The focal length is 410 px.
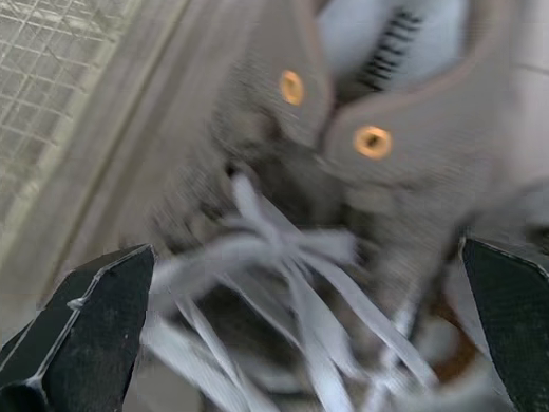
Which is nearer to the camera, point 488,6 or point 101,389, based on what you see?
point 101,389

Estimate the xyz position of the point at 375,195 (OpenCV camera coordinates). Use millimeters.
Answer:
(26, -3, 110)

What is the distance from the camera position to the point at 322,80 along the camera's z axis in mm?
103

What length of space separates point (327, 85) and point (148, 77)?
0.125 meters

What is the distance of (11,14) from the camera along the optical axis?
21.0cm

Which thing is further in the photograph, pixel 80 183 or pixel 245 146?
pixel 80 183

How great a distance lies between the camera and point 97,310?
0.237ft

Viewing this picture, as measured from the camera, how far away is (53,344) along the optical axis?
61mm

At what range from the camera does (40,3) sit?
211 mm

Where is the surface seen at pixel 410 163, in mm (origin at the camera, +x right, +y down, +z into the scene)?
(34, -11, 104)

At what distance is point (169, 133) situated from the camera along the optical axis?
0.192 meters

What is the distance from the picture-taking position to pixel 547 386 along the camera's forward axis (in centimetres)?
7.1

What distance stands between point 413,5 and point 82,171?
15.0 centimetres

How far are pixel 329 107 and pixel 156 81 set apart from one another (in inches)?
4.96

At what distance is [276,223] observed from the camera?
11.9cm

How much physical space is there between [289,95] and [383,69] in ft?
0.093

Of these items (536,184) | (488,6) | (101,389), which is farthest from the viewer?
(536,184)

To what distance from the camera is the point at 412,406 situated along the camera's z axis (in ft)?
0.483

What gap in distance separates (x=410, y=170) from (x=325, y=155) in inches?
0.85

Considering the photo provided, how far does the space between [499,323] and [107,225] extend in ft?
0.503

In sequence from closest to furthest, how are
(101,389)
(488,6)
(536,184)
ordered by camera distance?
(101,389), (488,6), (536,184)

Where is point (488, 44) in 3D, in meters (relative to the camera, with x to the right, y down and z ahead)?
(0.053, -0.040, 0.103)

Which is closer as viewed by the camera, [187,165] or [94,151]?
[187,165]
